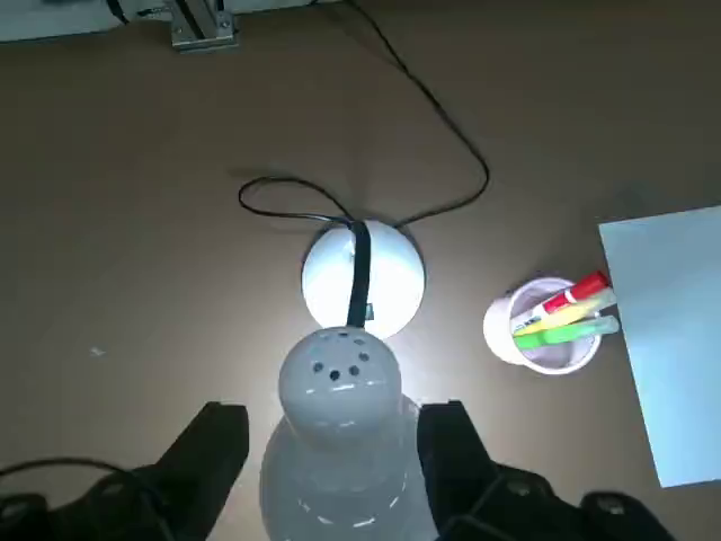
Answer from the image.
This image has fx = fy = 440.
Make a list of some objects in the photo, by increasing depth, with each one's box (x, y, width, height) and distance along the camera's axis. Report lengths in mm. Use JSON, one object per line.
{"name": "white desk lamp", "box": [260, 327, 178, 214], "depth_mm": 192}
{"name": "red marker", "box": [510, 272, 99, 62], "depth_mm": 376}
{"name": "green marker", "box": [514, 316, 106, 35], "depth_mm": 381}
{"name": "yellow marker", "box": [514, 289, 102, 47], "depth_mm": 402}
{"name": "white cup", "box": [483, 277, 117, 98], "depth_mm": 424}
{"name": "light blue paper", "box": [599, 207, 122, 280], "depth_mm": 502}

